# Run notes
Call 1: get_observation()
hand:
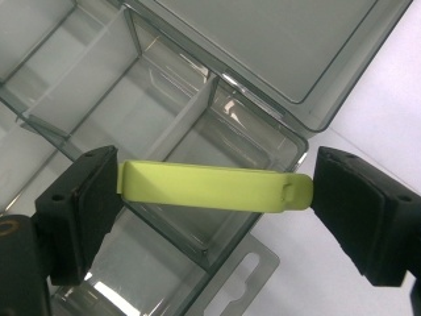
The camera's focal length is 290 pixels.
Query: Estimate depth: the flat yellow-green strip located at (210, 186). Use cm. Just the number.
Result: 8.8
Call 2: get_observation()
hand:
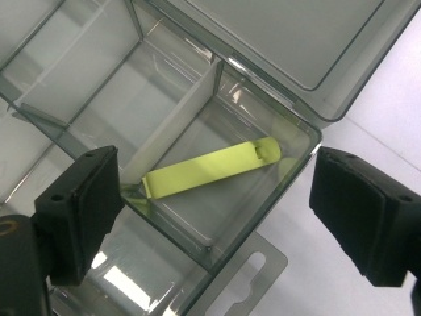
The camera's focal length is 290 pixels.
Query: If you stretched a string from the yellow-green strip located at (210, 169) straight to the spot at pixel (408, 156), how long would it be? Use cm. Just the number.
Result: 10.1
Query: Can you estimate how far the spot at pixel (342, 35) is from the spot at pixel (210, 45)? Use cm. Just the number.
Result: 8.8
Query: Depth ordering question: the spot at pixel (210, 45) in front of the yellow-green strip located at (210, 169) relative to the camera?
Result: yes
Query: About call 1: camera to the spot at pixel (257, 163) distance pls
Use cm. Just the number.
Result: 15.6
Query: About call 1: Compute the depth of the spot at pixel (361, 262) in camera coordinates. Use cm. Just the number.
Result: 7.6
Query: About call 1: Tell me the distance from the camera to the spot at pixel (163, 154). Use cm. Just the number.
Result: 14.1
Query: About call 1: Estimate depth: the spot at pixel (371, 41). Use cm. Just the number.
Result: 17.1
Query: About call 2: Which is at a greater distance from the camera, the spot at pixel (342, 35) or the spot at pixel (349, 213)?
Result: spot at pixel (342, 35)
